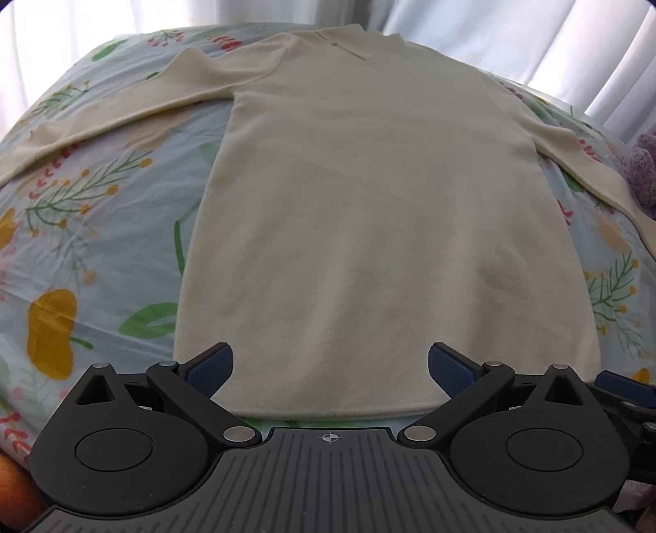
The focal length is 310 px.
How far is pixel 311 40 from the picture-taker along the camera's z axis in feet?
1.24

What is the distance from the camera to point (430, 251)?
0.766 ft

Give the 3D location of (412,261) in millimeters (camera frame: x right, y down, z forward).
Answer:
(64, -7, 228)

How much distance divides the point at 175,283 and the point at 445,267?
20.5 cm

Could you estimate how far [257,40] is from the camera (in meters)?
0.38

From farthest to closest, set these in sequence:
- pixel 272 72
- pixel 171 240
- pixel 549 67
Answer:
pixel 549 67 → pixel 272 72 → pixel 171 240

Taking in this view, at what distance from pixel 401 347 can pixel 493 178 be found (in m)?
0.21

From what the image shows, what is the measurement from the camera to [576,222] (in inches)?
11.25

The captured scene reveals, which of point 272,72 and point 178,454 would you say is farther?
point 272,72

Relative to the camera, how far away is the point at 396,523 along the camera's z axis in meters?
0.04

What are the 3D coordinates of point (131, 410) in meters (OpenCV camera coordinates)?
(-0.050, 0.036, 0.060)

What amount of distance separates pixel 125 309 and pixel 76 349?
5.7 centimetres

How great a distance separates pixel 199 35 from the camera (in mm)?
381

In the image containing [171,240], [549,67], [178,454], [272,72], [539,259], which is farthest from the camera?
[549,67]

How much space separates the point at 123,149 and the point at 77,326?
194mm

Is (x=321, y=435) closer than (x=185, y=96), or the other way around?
(x=321, y=435)

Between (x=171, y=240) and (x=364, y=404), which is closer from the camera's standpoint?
(x=364, y=404)

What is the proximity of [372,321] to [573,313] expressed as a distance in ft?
0.70

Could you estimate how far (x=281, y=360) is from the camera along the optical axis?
188 mm

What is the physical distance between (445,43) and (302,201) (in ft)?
1.72

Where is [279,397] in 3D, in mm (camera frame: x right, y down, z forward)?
(-31, 78, 177)

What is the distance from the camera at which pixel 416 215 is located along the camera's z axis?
248mm

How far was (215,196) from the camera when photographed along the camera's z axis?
23.3cm
